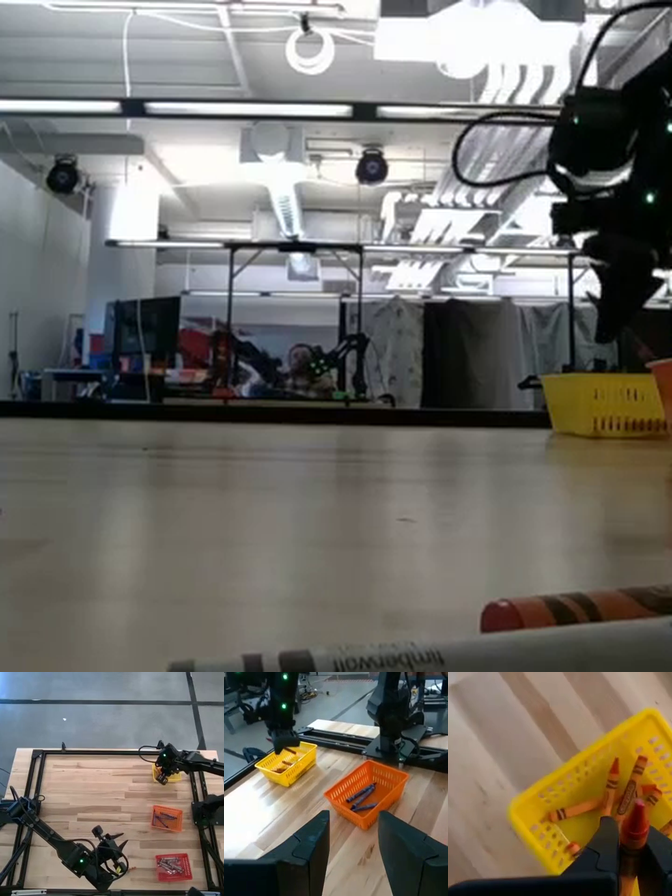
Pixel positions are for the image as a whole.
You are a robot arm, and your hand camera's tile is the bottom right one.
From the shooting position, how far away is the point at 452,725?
0.20 metres

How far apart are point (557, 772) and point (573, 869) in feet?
0.27

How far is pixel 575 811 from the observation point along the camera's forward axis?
7.23 inches

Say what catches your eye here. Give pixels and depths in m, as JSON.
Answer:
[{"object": "yellow tray", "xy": [589, 796], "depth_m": 0.194}, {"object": "reddish-orange crayon", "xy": [634, 826], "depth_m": 0.074}]

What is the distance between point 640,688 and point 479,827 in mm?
179

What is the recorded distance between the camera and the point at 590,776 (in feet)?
0.62

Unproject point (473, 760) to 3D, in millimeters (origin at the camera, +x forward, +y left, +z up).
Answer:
(200, 65, 18)

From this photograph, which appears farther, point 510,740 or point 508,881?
point 510,740

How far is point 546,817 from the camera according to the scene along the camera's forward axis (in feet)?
0.61

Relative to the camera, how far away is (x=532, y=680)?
20.4 centimetres

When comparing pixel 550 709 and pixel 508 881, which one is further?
pixel 550 709

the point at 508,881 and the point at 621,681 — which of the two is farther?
the point at 621,681

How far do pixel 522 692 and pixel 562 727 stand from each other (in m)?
0.04

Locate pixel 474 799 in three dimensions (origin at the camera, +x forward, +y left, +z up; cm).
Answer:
(19.7, 6.4, -1.2)

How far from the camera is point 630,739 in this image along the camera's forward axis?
163 mm

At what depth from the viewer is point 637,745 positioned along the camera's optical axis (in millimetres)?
176

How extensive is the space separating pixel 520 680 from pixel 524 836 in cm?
13.2

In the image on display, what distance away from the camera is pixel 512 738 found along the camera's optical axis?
20.1cm
